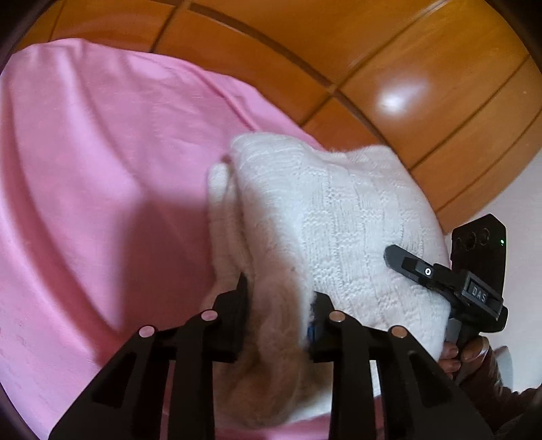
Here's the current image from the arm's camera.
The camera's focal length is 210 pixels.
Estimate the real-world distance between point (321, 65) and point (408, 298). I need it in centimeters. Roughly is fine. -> Just about 45 cm.
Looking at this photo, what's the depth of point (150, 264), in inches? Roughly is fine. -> Somewhere near 4 in.
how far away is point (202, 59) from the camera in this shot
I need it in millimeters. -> 301 mm or so.
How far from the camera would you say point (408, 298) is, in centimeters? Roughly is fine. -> Its depth is about 11 cm.
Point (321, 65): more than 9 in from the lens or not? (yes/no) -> Yes.
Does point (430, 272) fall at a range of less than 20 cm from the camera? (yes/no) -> Yes.
